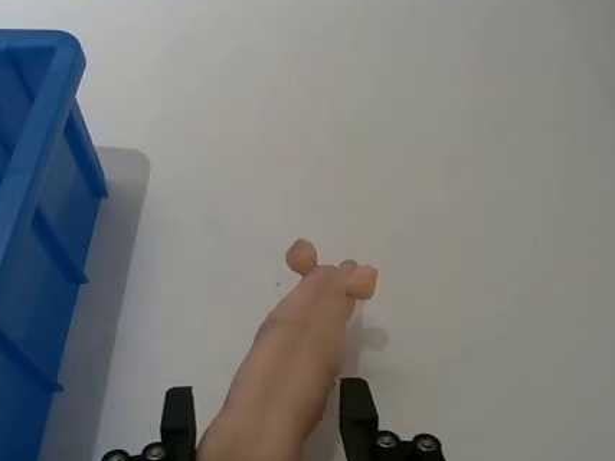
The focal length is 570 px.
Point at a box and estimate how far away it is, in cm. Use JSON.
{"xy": [10, 274], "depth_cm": 16.8}
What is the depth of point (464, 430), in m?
0.200
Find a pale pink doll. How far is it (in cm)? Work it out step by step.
Location: (287, 369)
Edge pixels: (241, 367), (325, 401)
Size in pixels = √((325 - 241)² + (401 - 367)²) = 91 px
Actual size ≈ 2.7 cm
Depth = focal length · actual size / size in pixels = 570 · 2.7 / 91 = 16.9 cm
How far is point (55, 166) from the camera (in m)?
0.212
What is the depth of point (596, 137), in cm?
27.3
